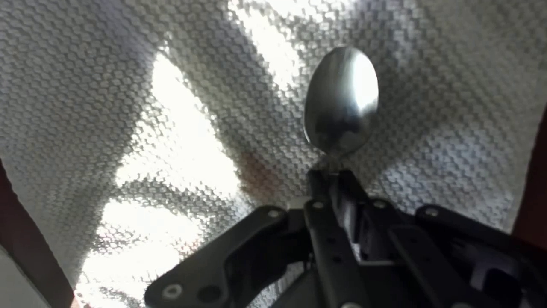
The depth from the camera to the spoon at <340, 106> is 14.8 centimeters.
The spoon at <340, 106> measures 3.4 centimeters across.
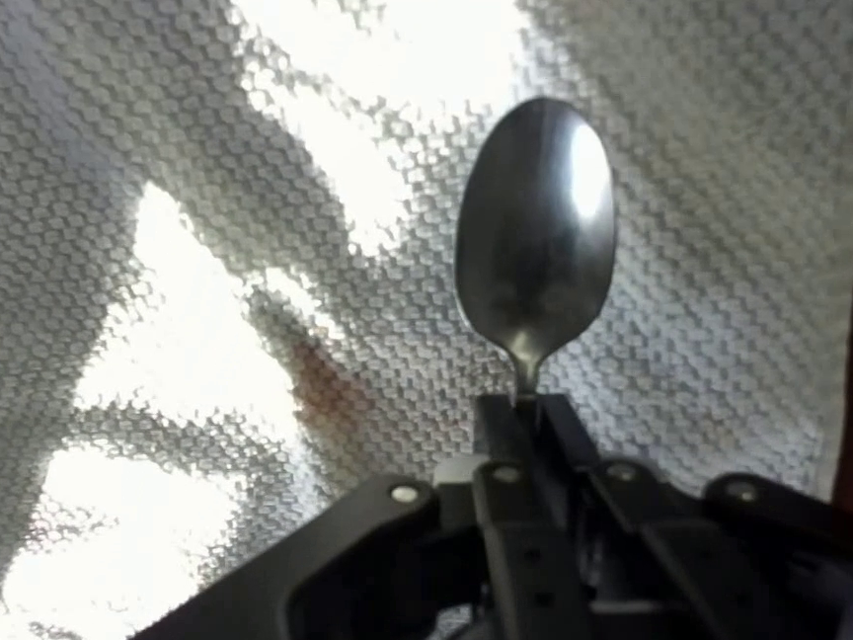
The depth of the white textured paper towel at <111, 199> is 19.3 centimeters.
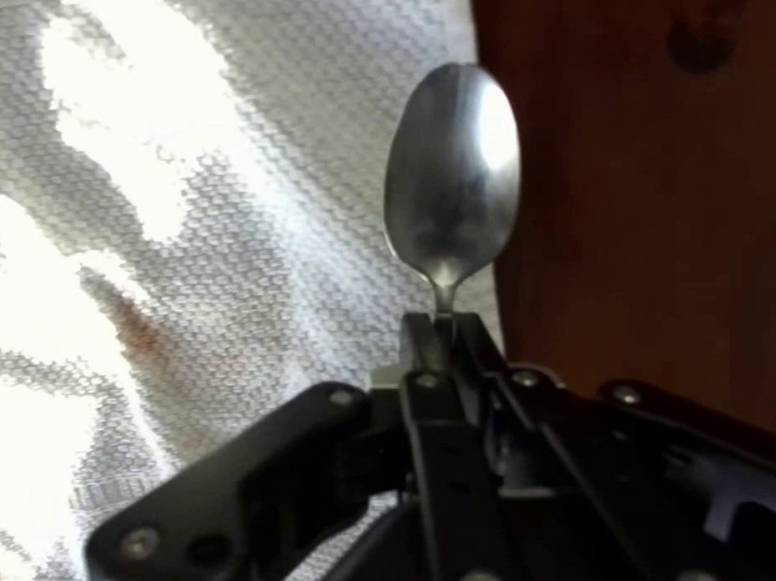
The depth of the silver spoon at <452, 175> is 14.6 centimeters.
